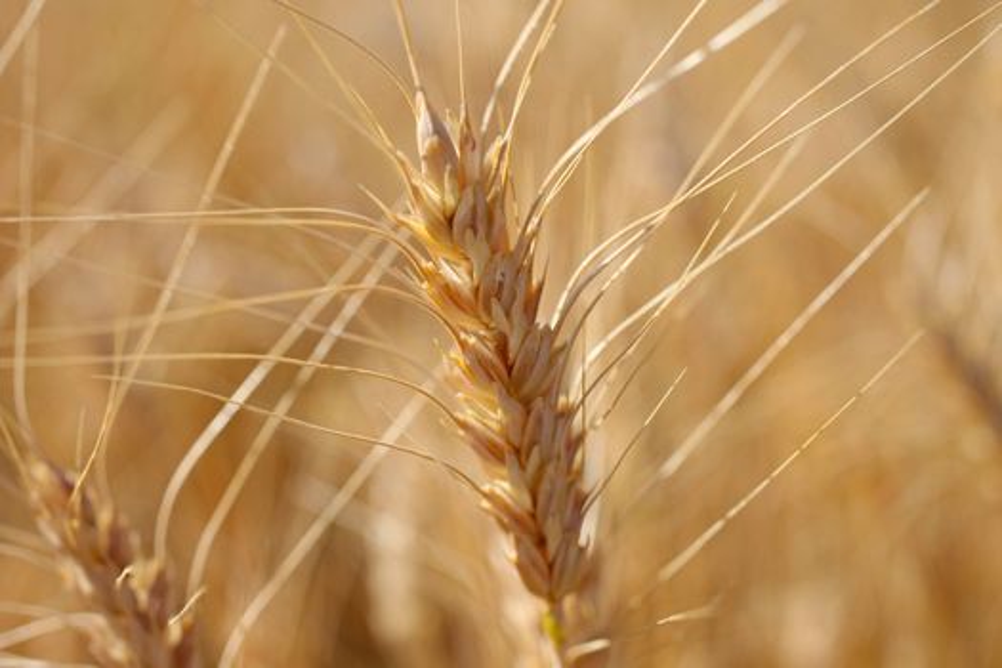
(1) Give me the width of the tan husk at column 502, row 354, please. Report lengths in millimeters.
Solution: 17mm
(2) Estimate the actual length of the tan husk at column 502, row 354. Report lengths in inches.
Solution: 3.3in
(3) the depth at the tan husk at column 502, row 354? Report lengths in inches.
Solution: 11.3in
